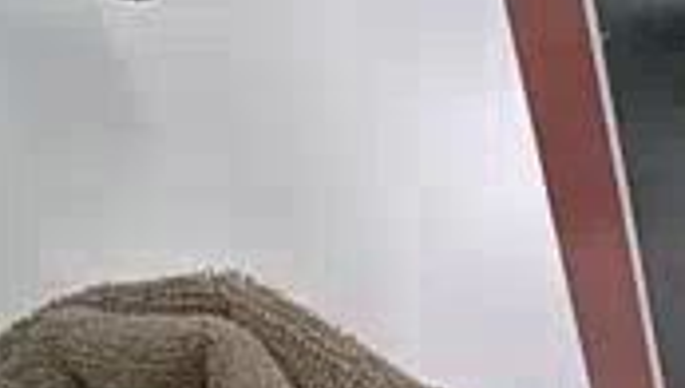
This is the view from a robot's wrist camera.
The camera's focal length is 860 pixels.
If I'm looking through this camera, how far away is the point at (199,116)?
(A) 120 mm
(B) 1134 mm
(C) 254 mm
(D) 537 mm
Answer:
(C) 254 mm
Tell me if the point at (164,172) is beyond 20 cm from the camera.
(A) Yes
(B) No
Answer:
(A) Yes
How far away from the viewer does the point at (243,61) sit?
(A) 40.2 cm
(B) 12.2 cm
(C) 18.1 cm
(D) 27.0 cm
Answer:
(D) 27.0 cm
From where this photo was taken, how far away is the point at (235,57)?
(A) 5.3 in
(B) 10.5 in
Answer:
(B) 10.5 in
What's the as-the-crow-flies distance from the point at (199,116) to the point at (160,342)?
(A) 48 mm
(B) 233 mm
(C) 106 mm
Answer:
(C) 106 mm
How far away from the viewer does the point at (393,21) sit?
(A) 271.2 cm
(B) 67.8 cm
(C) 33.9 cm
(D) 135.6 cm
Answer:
(C) 33.9 cm
